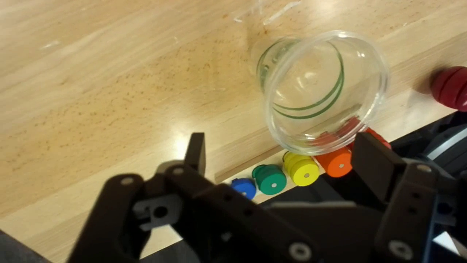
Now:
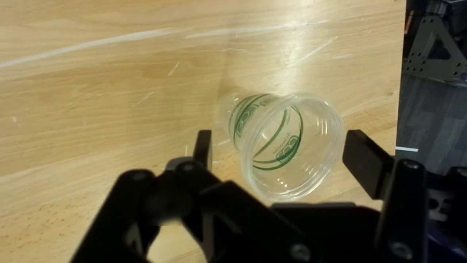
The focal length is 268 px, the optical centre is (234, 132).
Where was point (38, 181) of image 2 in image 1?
[106, 55]
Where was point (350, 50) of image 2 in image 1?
out of view
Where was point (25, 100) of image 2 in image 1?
out of view
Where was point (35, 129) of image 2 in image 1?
out of view
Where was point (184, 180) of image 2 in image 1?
on the gripper
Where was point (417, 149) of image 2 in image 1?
out of view
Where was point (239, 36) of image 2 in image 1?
out of view
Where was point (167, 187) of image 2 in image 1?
on the gripper
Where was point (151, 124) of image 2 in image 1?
out of view
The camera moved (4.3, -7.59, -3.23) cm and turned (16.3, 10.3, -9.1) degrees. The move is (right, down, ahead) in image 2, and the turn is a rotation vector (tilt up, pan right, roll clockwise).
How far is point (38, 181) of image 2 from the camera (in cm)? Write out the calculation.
Same point in image 1: (106, 55)
Lens distortion: small
Without the rotation = (106, 55) rotated by (-16.3, -10.3, 9.1) degrees = (59, 105)
Parallax in y = 105 - 181 = -76 px
Pixels from centre = 105 - 132 = -27 px
Depth = (focal length * move down - pixels from centre * move ahead) / parallax = (268 * (-7.59) - (-27) * (-3.23)) / (-76) = (-2034.12 - 87.21) / (-76) = -2121.33 / (-76) = 27.9 cm
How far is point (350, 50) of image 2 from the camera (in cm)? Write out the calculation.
Same point in image 1: out of view, so can't triangulate
Depth ≈ 37.5 cm
